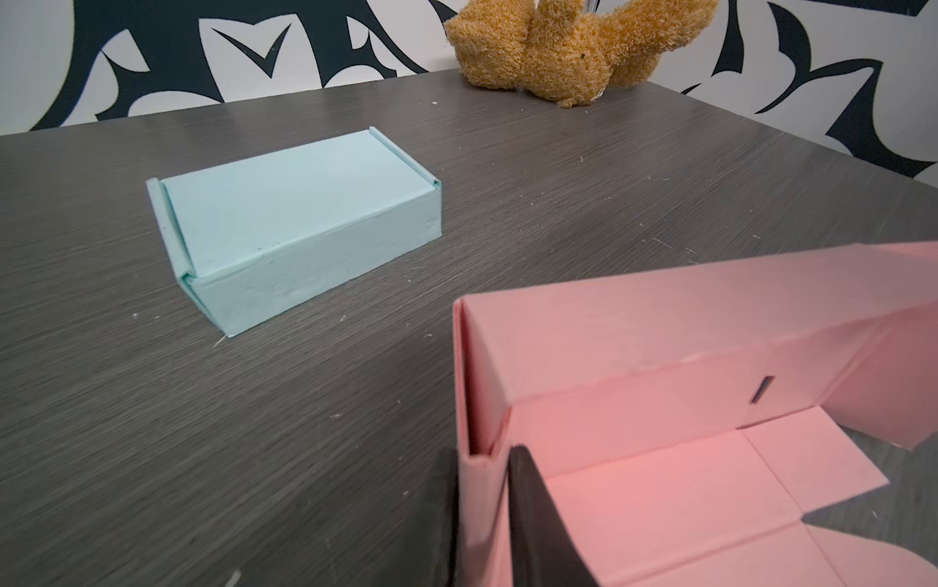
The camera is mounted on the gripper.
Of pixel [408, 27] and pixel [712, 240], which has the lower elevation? Pixel [712, 240]
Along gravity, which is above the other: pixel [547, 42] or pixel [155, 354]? Pixel [547, 42]
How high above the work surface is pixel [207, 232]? 4.1 centimeters
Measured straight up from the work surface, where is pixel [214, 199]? 4.1 centimeters
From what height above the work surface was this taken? 16.5 centimeters
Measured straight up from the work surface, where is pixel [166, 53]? 4.1 centimeters
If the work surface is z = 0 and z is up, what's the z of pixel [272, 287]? 1.9 centimeters
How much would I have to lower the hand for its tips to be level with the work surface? 6.2 centimeters
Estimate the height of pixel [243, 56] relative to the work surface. 3.1 centimeters
